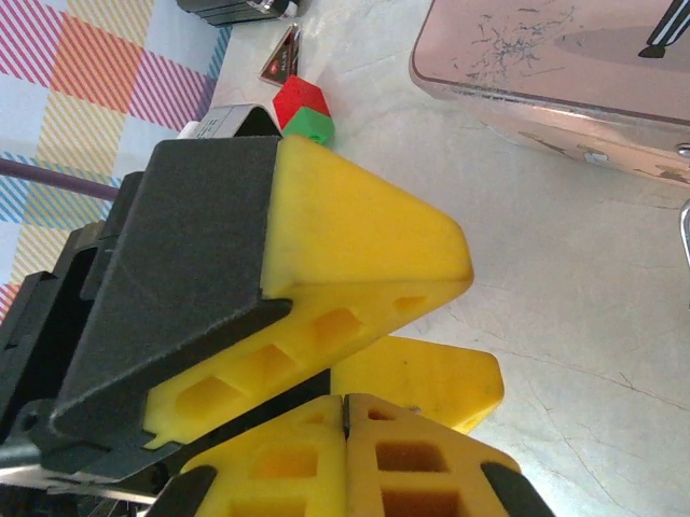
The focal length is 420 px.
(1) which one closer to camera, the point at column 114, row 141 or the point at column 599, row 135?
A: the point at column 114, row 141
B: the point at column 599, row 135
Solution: B
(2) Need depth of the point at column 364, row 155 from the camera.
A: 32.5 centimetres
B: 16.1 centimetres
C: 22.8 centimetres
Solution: A
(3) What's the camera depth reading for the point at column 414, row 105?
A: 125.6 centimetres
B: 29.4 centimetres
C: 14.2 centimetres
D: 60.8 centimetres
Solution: B
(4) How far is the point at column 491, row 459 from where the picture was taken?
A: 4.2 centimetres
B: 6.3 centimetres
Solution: B
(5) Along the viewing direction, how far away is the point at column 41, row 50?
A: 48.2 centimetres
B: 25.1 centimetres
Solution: A
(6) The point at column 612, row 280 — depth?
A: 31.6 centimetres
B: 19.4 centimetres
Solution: B
